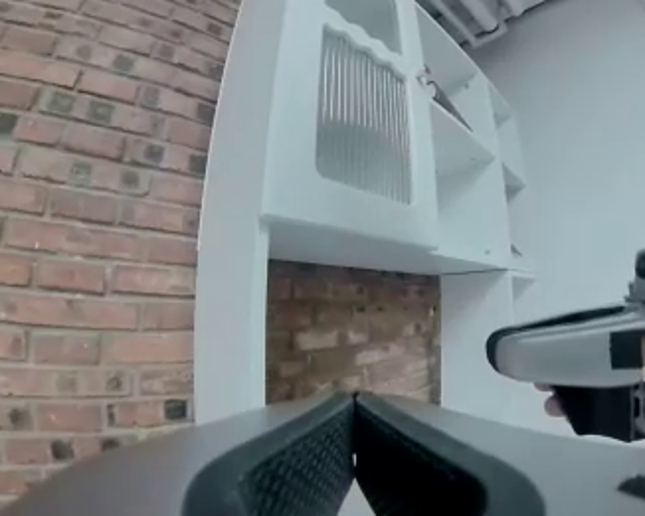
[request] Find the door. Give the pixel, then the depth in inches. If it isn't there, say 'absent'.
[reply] (365,113), 15.8in
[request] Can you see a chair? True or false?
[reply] false
